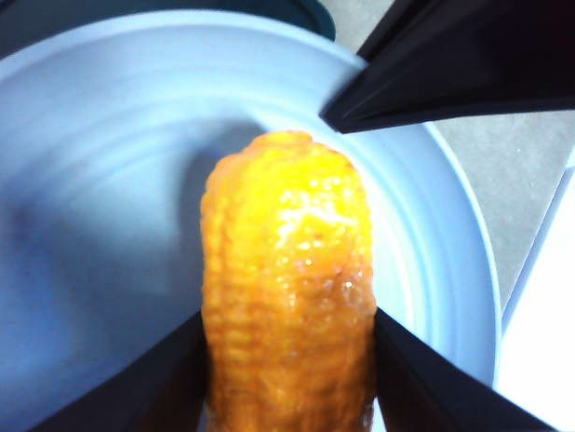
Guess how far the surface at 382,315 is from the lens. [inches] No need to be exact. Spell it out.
four inches

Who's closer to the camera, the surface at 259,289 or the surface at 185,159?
the surface at 259,289

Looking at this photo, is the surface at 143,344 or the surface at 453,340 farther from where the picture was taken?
the surface at 453,340

